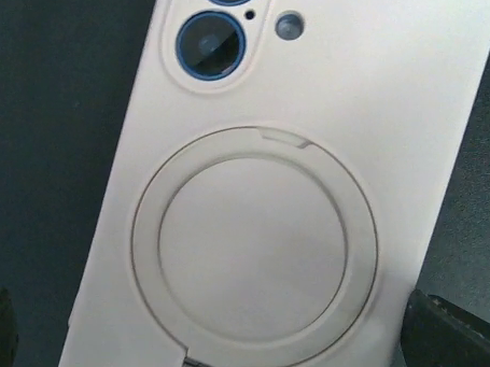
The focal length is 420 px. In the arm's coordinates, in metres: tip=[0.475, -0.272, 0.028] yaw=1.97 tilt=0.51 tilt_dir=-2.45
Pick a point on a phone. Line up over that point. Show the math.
Phone: pixel (316, 53)
Going straight down, the gripper lands at: (210, 314)
Error right in the image ≈ 0.024 m
Error up in the image ≈ 0.060 m
Image right, in the arm's axes = (cos(yaw), sin(yaw)) = (cos(1.97), sin(1.97)) = (-0.389, 0.921)
Image up, in the arm's axes = (-sin(yaw), cos(yaw)) = (-0.921, -0.389)
Move = error right × image right + error up × image up = 0.024 × (-0.389, 0.921) + 0.060 × (-0.921, -0.389) = (-0.065, -0.001) m
Goal = tip + move = (0.475, -0.272) + (-0.065, -0.001) = (0.410, -0.273) m
Length of the move = √((-0.065)² + (-0.001)²) = 0.065 m
Lined up already (within 0.02 m)? 0.065 ≥ 0.02, so no
